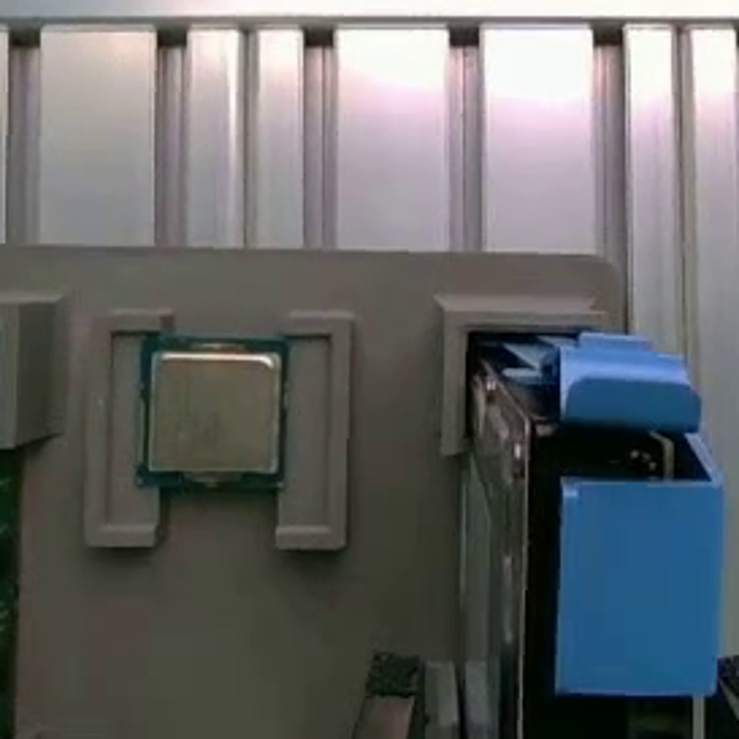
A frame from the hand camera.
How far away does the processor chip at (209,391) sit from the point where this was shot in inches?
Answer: around 10.4 inches
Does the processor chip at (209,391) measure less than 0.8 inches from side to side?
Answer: no
